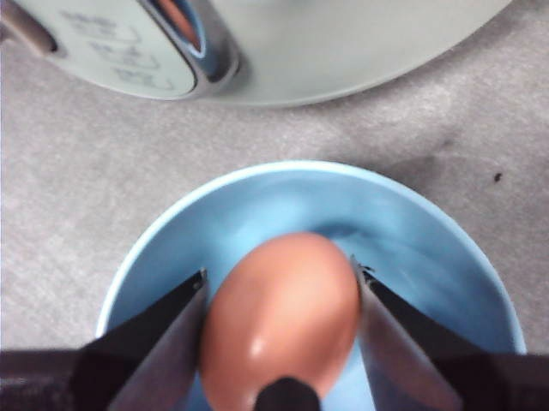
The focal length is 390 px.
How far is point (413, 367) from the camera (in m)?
0.086
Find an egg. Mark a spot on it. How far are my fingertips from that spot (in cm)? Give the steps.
Where the fingertips would meet: pixel (281, 278), depth ≈ 13.4 cm
Egg: pixel (280, 320), depth ≈ 9.8 cm
Forward = object depth − fingertip depth = 9.8 − 13.4 = -3.6 cm
Right of the fingertips ≈ 0.0 cm
Down from the fingertips ≈ 0.4 cm
Distance = √(forward² + right² + down²) = √((-3.6)² + 0.0² + 0.4²) = 3.6 cm
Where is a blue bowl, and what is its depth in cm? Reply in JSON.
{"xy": [380, 222], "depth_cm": 12.7}
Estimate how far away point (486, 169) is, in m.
0.161
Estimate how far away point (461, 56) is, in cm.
16.6
